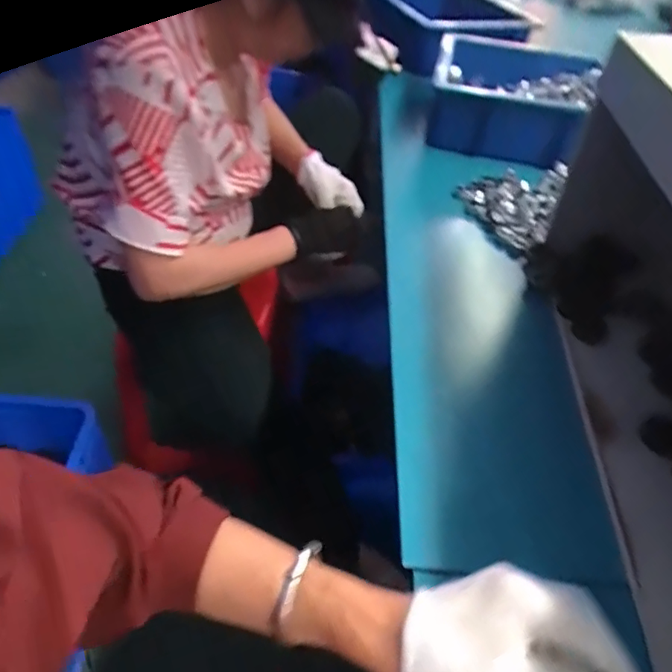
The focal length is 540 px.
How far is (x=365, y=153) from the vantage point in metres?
1.178

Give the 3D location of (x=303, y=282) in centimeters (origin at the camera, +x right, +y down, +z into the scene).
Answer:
(-6.9, -11.3, 115.0)

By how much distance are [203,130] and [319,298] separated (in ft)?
1.945

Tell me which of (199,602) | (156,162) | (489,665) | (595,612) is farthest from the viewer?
(156,162)

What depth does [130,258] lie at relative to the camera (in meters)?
0.649

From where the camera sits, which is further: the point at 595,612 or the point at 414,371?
the point at 414,371

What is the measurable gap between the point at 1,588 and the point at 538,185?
0.860m

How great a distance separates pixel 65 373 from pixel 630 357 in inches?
42.62

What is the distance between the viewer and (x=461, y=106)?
874 mm

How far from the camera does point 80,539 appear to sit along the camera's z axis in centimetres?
30.4

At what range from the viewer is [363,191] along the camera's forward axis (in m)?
1.254

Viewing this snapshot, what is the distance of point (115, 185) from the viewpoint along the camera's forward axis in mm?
633

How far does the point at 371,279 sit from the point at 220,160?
1.756ft

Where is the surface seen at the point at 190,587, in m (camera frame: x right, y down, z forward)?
(-0.106, 0.183, 0.393)

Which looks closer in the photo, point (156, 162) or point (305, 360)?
point (156, 162)

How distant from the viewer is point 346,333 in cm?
127.6

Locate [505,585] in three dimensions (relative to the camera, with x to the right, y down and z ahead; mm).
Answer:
(100, 147, 317)

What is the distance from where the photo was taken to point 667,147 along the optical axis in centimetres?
45.4

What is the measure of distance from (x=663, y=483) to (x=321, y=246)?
0.545 meters

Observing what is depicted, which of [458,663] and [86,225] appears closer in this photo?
[458,663]

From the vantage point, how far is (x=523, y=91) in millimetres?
1110

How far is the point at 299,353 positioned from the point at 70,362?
498 millimetres

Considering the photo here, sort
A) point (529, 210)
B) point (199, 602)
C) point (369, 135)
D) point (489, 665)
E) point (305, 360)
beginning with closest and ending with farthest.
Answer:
point (489, 665) < point (199, 602) < point (529, 210) < point (369, 135) < point (305, 360)
